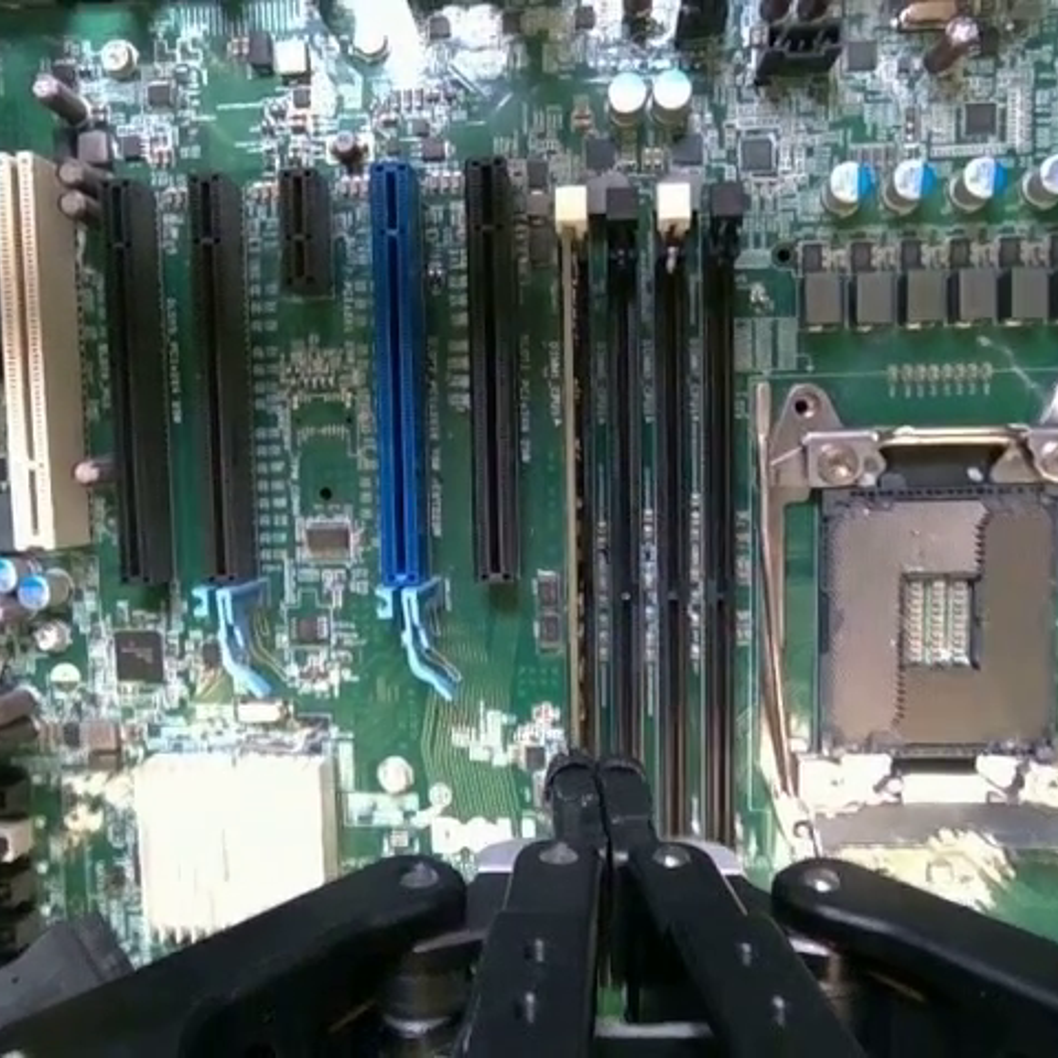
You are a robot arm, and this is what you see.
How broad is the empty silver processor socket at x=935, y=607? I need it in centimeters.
4.9 centimeters.

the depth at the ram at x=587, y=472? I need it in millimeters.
191 millimeters.

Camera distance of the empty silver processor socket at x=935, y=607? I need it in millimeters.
187 millimeters.

